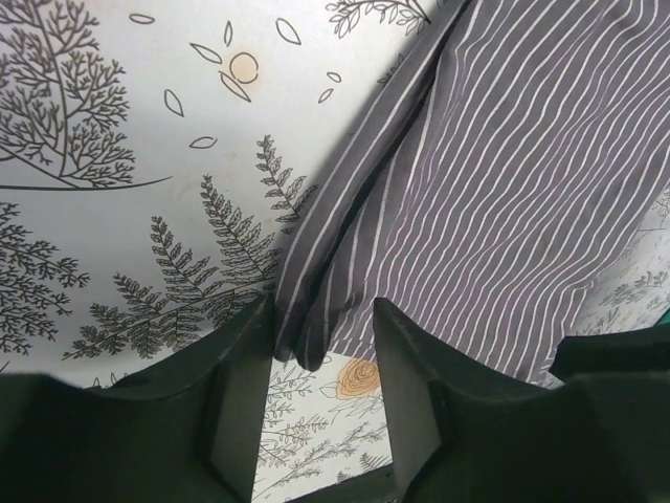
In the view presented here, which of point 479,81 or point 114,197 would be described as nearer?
point 114,197

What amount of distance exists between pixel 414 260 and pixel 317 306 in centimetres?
4.6

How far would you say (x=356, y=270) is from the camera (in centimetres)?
13.8

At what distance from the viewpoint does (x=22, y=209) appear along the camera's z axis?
96 millimetres

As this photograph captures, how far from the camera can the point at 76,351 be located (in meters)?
0.125

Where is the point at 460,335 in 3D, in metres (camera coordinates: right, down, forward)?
(0.065, 0.039, 0.201)

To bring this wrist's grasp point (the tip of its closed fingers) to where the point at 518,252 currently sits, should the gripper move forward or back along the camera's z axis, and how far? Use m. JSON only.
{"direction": "forward", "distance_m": 0.037}

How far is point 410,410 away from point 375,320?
55 millimetres

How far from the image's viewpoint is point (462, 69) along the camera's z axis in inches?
4.78

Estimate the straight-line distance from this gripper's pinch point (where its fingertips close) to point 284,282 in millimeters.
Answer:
19

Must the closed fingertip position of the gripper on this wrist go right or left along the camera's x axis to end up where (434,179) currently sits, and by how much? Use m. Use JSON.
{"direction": "right", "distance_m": 0.040}

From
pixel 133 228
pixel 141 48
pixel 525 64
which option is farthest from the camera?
pixel 525 64

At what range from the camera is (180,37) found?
0.300 feet

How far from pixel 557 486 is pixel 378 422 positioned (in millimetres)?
233

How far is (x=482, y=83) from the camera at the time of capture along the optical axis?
0.131 m

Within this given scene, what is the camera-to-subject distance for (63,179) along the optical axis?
3.80 inches

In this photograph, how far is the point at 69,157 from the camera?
9.5 cm

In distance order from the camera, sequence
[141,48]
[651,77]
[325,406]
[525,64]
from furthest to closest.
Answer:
[325,406], [651,77], [525,64], [141,48]

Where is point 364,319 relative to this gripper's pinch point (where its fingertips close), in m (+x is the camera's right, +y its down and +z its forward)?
(0.017, 0.008, 0.019)

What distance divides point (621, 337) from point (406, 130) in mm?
242

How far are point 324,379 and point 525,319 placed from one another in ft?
0.356

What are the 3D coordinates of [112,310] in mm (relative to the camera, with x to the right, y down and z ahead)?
(-64, 17, 122)

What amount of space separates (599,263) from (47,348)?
238 millimetres

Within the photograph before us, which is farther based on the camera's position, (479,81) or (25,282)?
(479,81)

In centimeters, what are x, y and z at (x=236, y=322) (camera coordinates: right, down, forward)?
(-2.5, 1.8, 11.3)

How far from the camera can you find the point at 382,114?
0.398ft

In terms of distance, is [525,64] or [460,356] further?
[525,64]
